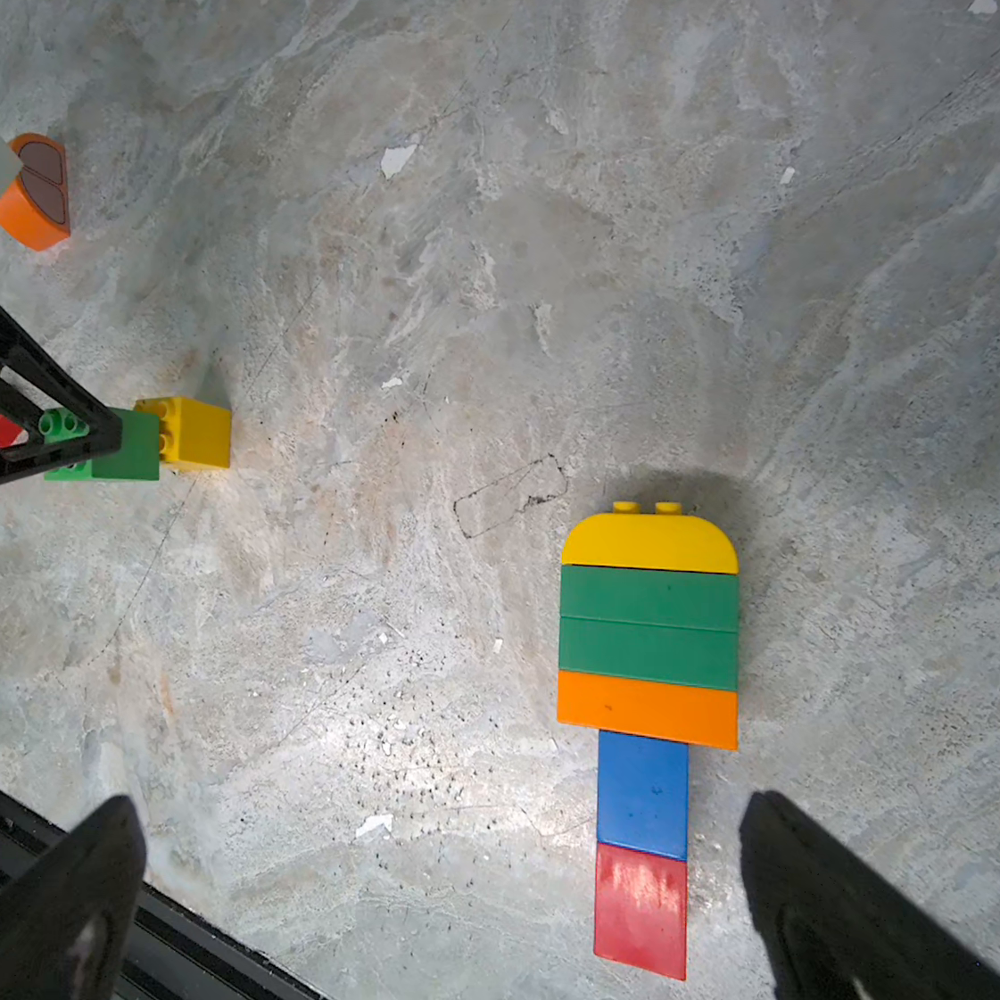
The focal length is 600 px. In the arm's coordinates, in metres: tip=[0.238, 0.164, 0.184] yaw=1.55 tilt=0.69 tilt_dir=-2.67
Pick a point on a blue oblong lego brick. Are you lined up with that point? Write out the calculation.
Blue oblong lego brick: pixel (644, 768)
Where the gripper would land if lowered vertically: (574, 679)
Error right in the image ≈ 0.025 m
Error up in the image ≈ -0.028 m
Image right, in the arm's axes = (cos(yaw), sin(yaw)) = (cos(1.55), sin(1.55)) = (0.021, 1.000)
Image up, in the arm's axes = (-sin(yaw), cos(yaw)) = (-1.000, 0.021)
Move = error right · image right + error up · image up = 0.025 · (0.021, 1.000) + (-0.028) · (-1.000, 0.021) = (0.029, 0.024) m
New position = tip + move = (0.238, 0.164) + (0.029, 0.024) = (0.267, 0.188) m
Length of the move = √(0.029² + 0.024²) = 0.038 m
Lined up (within 0.02 m)? 0.038 ≥ 0.02, so no
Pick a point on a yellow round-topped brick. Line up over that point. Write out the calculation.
Yellow round-topped brick: pixel (626, 537)
Where the gripper would land if lowered vertically: (574, 679)
Error right in the image ≈ 0.021 m
Error up in the image ≈ 0.051 m
Image right, in the arm's axes = (cos(yaw), sin(yaw)) = (cos(1.55), sin(1.55)) = (0.021, 1.000)
Image up, in the arm's axes = (-sin(yaw), cos(yaw)) = (-1.000, 0.021)
Move = error right · image right + error up · image up = 0.021 · (0.021, 1.000) + 0.051 · (-1.000, 0.021) = (-0.051, 0.022) m
New position = tip + move = (0.238, 0.164) + (-0.051, 0.022) = (0.187, 0.186) m
Length of the move = √((-0.051)² + 0.022²) = 0.056 m
Already lined up (within 0.02 m)? 0.056 ≥ 0.02, so no
